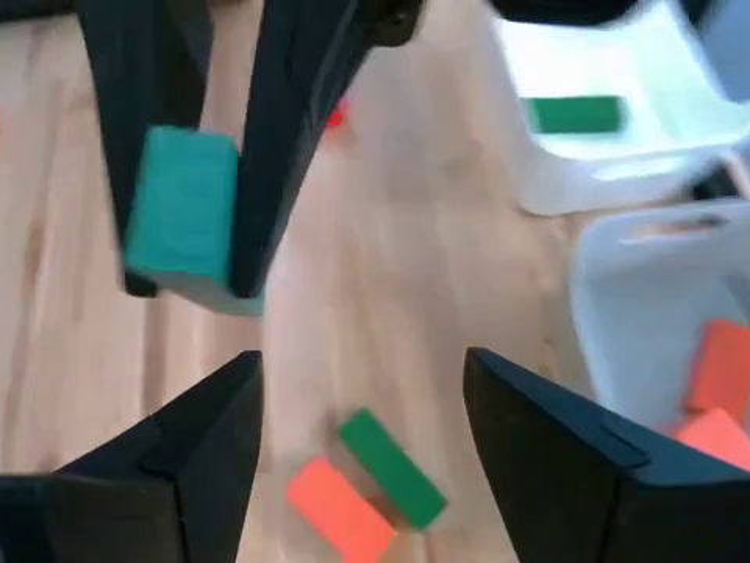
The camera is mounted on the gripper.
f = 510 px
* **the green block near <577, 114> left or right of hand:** Right.
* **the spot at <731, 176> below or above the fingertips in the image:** Above.
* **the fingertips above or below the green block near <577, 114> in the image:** Below.
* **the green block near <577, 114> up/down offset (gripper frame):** 1.6 in up.
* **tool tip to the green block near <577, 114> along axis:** 12.6 in.
